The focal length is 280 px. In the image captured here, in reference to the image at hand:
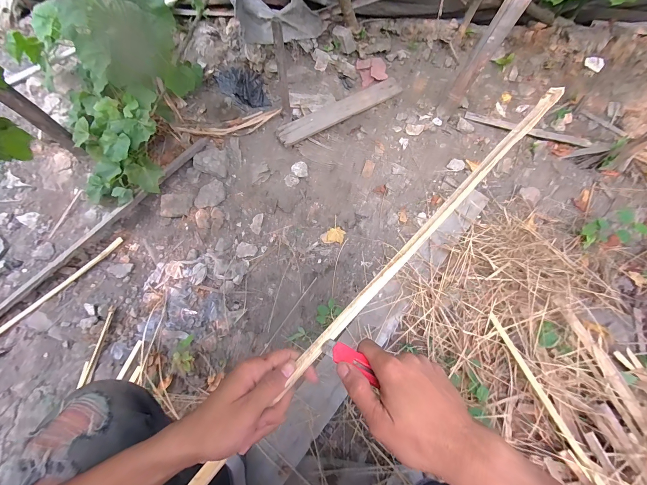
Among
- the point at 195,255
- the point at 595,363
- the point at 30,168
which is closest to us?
the point at 595,363

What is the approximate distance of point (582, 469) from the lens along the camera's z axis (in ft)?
1.955

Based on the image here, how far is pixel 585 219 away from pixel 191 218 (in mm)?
1403

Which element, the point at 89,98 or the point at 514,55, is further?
the point at 514,55

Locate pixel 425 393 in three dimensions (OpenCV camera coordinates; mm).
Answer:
(95, 141, 259)

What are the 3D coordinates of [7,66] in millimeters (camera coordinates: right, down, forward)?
(-1297, -722, 1143)

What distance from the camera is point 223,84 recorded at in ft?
3.783

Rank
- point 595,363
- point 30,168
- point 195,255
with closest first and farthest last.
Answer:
point 595,363
point 195,255
point 30,168

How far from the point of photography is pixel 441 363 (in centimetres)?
76.8

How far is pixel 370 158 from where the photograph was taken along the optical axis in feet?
3.588

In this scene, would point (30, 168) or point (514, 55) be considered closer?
point (30, 168)

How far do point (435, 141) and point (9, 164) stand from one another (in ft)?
5.266

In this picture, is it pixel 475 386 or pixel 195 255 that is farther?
pixel 195 255

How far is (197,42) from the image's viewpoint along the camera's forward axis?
1.160 meters

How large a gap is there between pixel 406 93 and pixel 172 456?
1352mm

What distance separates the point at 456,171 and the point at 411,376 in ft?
3.323

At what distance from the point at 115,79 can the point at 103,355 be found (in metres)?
0.784

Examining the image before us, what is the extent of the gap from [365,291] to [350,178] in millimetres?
793

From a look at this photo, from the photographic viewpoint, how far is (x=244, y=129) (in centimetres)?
112.2

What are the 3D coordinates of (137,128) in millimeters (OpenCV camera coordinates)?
(-532, -326, 795)

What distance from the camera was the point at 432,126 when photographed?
1.146m

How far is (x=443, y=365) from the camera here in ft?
2.512

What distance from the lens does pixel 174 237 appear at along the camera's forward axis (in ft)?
3.211
